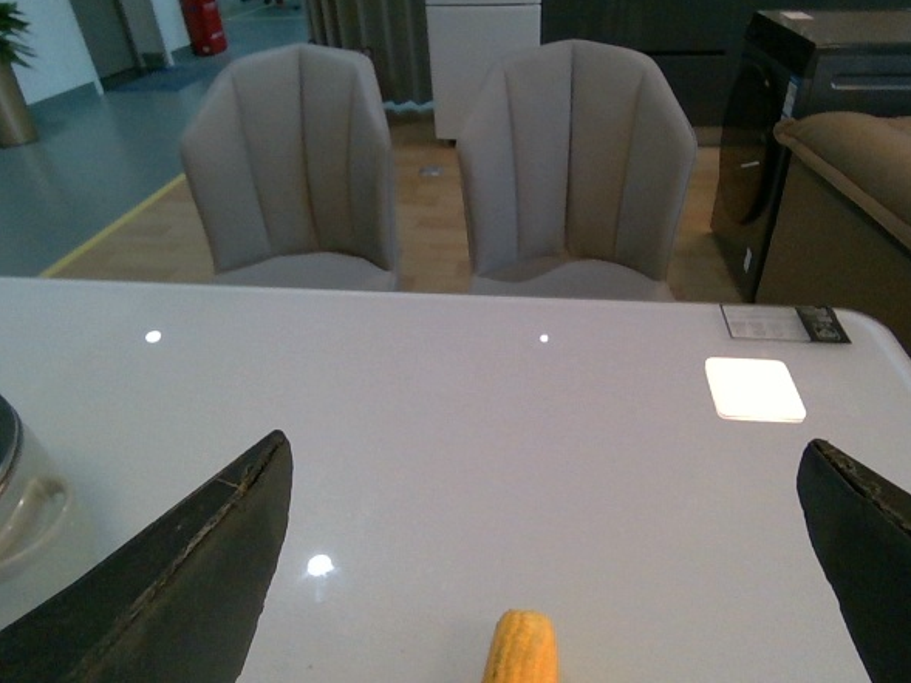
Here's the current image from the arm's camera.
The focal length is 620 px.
Operator: how far forward along the gripper's axis is the corn at (522, 655) relative to the finger tips
a. 23.1cm
b. 13.3cm
c. 40.3cm
Robot: b
